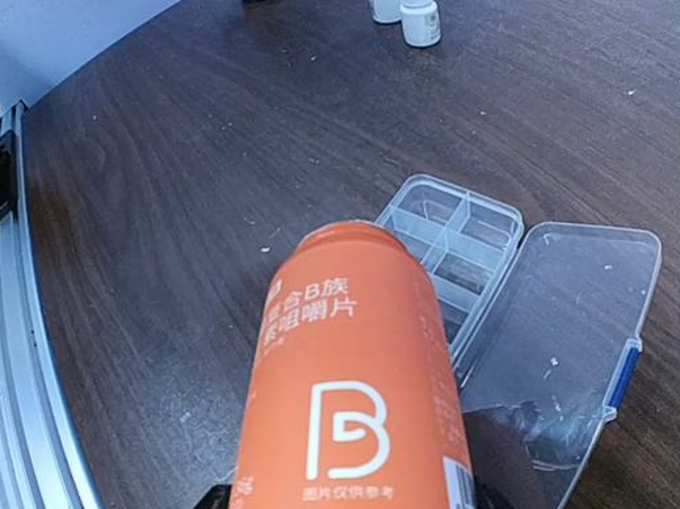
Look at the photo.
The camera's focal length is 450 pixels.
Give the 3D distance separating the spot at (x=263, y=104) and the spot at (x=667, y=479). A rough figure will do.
~35 centimetres
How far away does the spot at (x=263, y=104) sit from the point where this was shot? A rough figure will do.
~33 centimetres
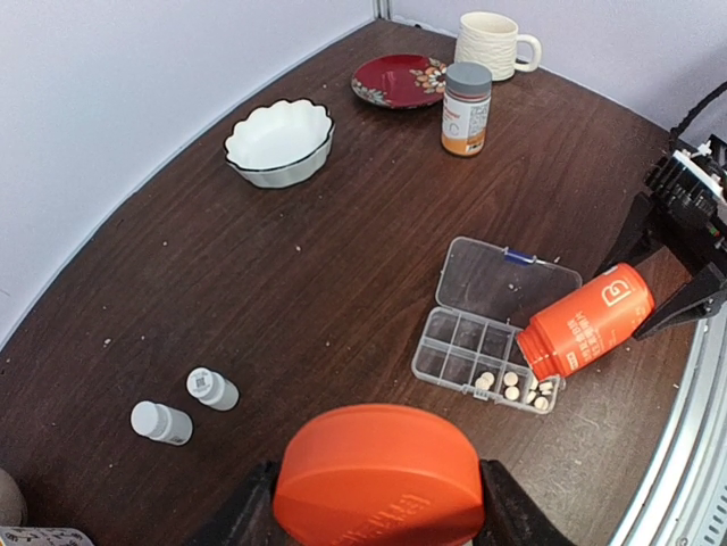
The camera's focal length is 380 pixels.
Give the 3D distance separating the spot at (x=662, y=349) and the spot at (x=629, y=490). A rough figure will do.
~15 centimetres
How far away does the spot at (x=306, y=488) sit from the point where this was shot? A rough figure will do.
~7 centimetres
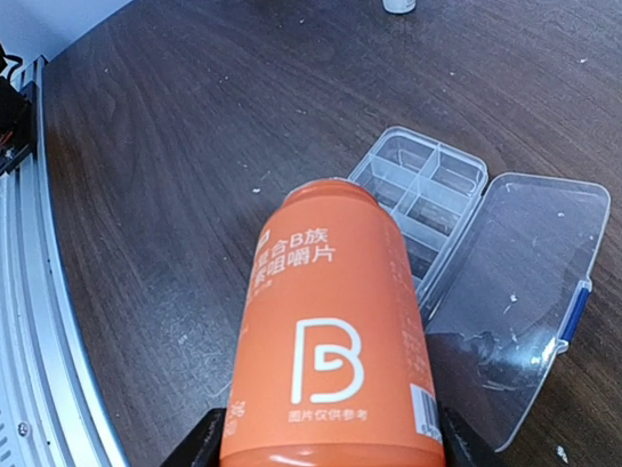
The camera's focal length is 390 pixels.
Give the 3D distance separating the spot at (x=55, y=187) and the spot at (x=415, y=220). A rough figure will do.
~32 centimetres
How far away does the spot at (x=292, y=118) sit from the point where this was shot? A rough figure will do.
~26 centimetres
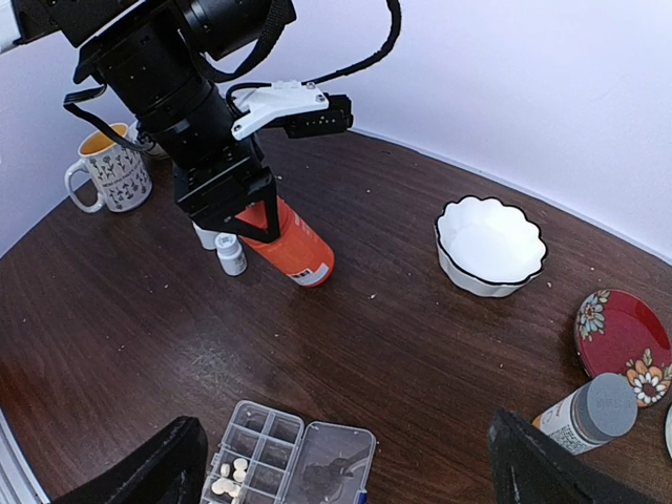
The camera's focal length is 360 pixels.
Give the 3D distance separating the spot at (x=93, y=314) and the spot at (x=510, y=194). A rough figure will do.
~61 centimetres
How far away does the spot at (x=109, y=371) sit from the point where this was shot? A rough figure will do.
~33 centimetres
